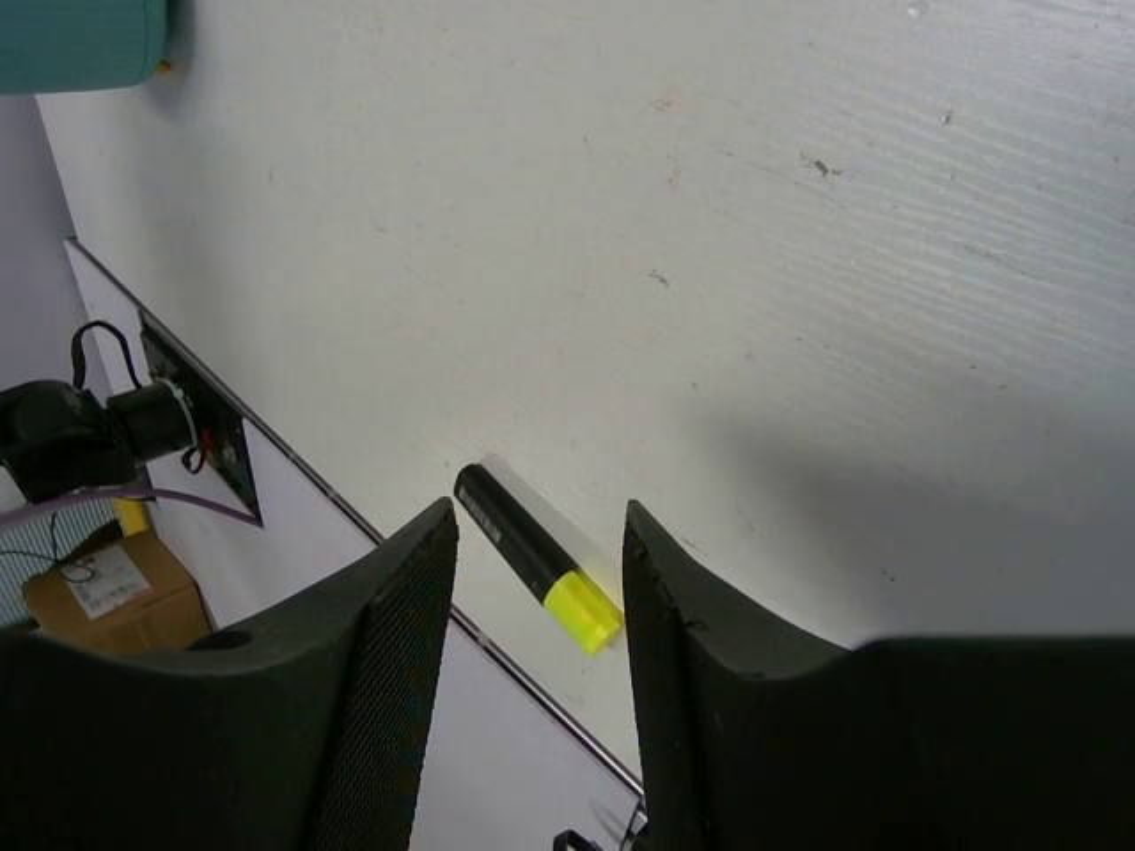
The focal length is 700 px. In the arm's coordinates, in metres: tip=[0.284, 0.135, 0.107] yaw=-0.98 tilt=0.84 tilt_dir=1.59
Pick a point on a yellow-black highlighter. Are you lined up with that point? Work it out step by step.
Yellow-black highlighter: at (534, 554)
Going straight down, the gripper lands at: (767, 385)
Offset right in the image ≈ -0.095 m
Offset up in the image ≈ -0.108 m
Image right, in the arm's axes = (cos(yaw), sin(yaw)) = (cos(-0.98), sin(-0.98)) = (0.557, -0.830)
Image up, in the arm's axes = (-sin(yaw), cos(yaw)) = (0.830, 0.557)
Move = offset right × image right + offset up × image up = -0.095 × (0.557, -0.830) + (-0.108) × (0.830, 0.557) = (-0.143, 0.019) m
Target = tip + move = (0.284, 0.135) + (-0.143, 0.019) = (0.141, 0.154) m
Distance to move = √((-0.143)² + 0.019²) = 0.144 m
Lined up (within 0.02 m)? 0.144 ≥ 0.02, so no
